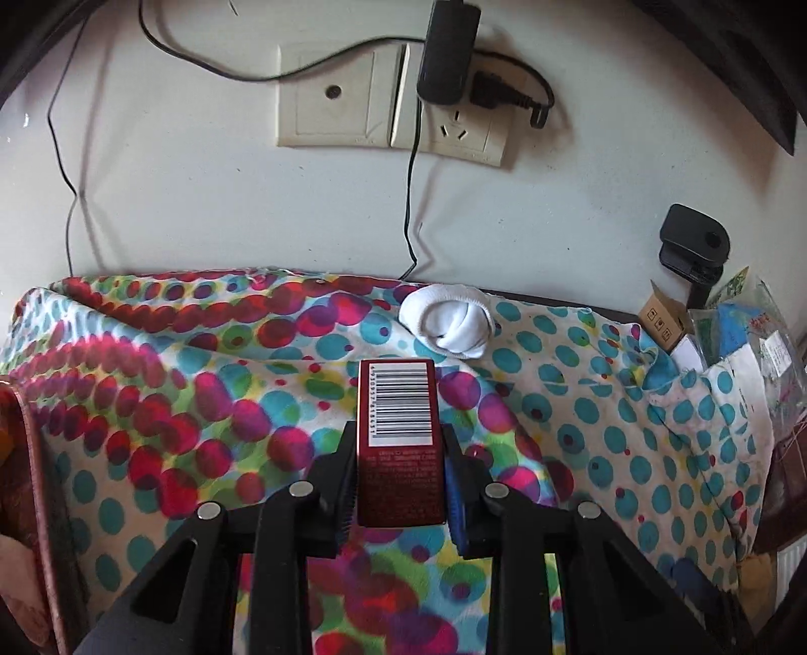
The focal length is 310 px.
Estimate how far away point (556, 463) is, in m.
0.17
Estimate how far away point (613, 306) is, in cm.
31.3
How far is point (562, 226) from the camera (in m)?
0.24
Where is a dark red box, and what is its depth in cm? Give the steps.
Location: (399, 442)
Edges: (357, 444), (441, 441)
Size in pixels = √((441 − 357)² + (444 − 441)²) = 84 px
Actual size ≈ 2.8 cm
Distance = focal length × actual size / size in pixels = 310 × 2.8 / 84 = 10.3 cm
